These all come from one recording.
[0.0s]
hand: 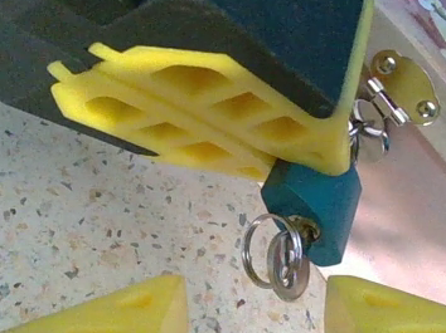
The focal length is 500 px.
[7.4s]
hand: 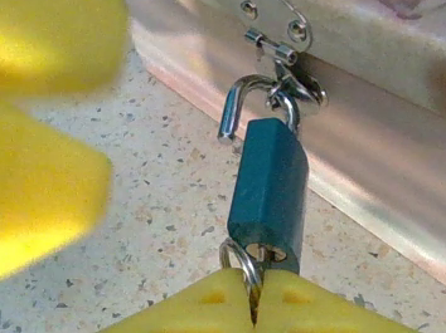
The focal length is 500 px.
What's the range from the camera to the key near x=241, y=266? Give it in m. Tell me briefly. Roughly 0.091 m.
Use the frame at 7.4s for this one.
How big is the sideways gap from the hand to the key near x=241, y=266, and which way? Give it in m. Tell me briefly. About 0.003 m to the left.
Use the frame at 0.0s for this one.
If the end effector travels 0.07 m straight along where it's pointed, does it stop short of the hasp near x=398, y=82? nope
